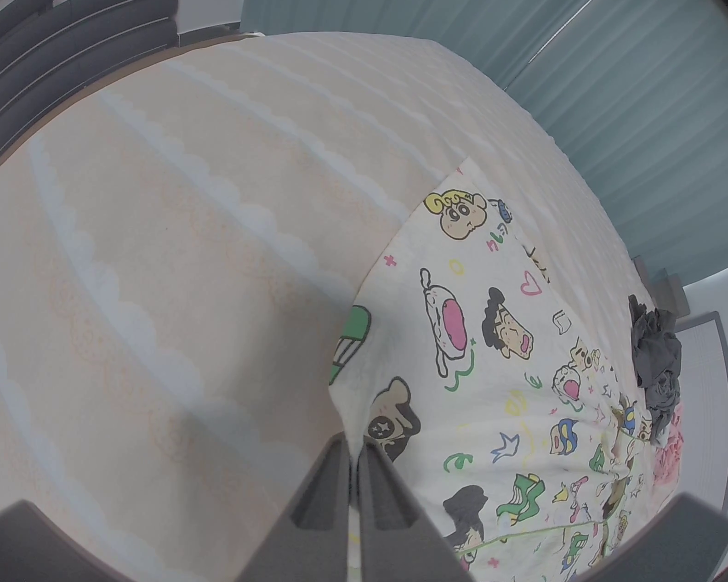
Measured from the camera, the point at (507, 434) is 4.7 inches away.
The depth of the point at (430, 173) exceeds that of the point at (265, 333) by 3.9 inches.
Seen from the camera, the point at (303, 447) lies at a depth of 3.3 inches.
